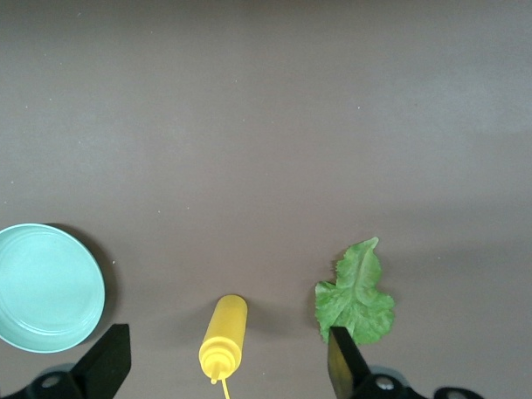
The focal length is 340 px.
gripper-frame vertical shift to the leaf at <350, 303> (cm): 11.1 down
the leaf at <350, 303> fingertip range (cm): 36.3
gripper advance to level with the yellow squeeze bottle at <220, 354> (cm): 18.5
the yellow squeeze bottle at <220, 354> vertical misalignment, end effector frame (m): 0.116 down
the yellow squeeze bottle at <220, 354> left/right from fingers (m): 0.024 to the left
